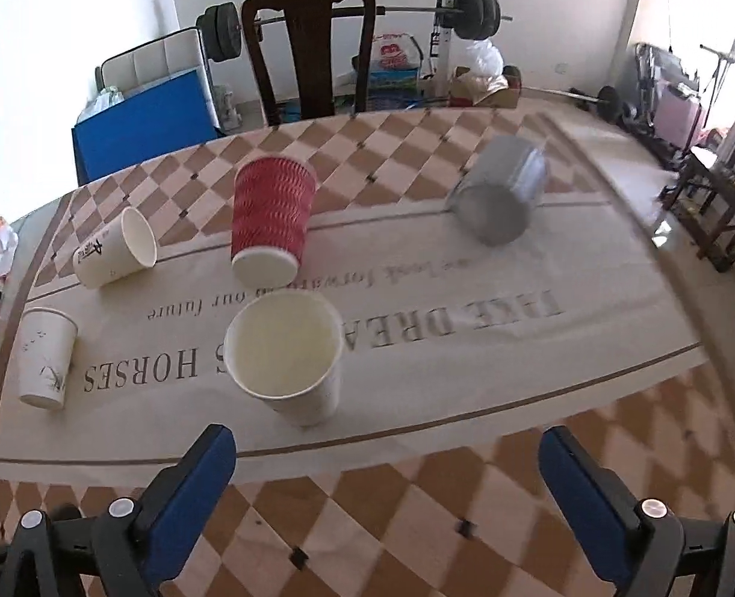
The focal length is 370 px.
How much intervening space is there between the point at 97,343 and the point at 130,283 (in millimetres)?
80

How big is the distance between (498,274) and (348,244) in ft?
0.505

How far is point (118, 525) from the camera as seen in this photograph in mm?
59

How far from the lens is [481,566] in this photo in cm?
20.2

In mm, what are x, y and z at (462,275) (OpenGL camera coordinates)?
(91, 22, -352)

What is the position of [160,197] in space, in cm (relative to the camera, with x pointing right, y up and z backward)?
(-29.3, 14.7, -45.5)

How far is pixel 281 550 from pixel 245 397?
0.413ft

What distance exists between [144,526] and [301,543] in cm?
19.9

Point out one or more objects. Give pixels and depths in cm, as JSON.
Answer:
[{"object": "grey metal mug", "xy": [501, 197], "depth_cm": 32.5}, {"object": "white paper cup", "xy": [288, 357], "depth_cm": 23.2}, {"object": "red ribbed cup", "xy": [270, 227], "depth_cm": 30.9}, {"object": "blue box", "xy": [148, 122], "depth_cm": 90.4}, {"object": "dark wooden chair", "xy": [309, 44], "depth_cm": 97.7}, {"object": "table", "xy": [449, 516], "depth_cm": 22.7}]

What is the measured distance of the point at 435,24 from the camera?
1.632m

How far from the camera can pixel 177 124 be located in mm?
950

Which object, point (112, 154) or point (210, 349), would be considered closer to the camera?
point (210, 349)

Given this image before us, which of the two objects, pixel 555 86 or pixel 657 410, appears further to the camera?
pixel 555 86

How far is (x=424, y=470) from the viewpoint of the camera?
24.9 cm

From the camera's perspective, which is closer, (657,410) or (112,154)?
(657,410)

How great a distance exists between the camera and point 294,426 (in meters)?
0.272

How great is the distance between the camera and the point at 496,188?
32.2cm

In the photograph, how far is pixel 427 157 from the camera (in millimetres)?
472
